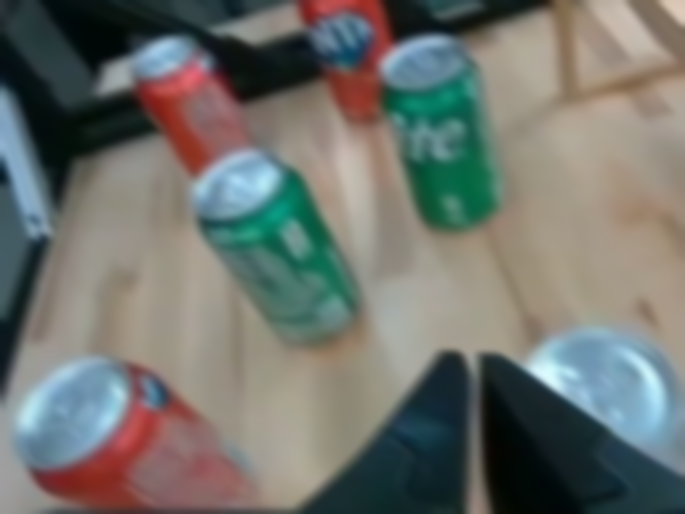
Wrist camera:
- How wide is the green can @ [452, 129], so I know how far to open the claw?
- 6.0 centimetres
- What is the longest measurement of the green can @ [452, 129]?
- 12.8 centimetres
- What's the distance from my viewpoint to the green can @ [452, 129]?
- 37.0 centimetres
